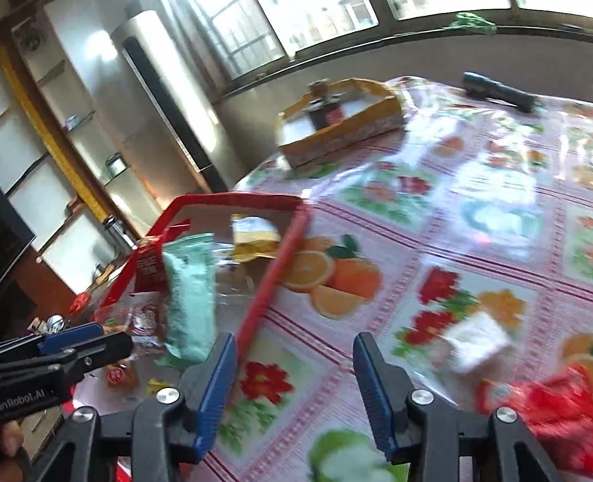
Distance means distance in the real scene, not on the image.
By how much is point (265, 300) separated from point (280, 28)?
5.695 ft

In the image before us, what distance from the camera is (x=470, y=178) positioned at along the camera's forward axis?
29.1cm

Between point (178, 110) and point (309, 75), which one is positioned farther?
point (178, 110)

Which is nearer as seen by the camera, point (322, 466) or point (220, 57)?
point (322, 466)

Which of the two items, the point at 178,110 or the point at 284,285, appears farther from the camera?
the point at 178,110

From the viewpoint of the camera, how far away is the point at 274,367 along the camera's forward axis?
0.689 ft

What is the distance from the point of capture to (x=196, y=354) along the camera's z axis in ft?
0.619

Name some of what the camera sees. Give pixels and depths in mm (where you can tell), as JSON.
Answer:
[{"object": "tablecloth", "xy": [513, 237], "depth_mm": 211}, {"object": "red packet", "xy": [560, 411]}]

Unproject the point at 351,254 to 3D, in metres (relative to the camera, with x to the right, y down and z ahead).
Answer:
(0.049, 0.012, 0.263)

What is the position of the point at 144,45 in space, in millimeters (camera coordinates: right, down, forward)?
(-937, -1254, 1383)

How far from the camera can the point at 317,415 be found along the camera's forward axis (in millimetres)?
175

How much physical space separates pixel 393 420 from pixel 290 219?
0.238 m

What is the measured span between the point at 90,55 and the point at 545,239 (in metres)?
2.417

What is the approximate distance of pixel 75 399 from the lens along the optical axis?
232 millimetres

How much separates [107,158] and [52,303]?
3.557 ft

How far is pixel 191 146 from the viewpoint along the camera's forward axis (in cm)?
182.7

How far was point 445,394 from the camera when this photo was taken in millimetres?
151

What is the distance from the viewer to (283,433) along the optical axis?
173 mm
